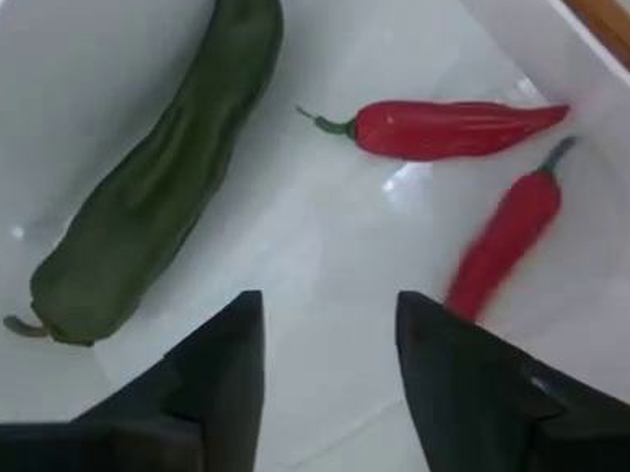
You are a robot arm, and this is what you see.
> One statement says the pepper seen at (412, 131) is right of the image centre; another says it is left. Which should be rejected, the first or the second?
the second
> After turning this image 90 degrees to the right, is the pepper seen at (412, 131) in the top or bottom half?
bottom
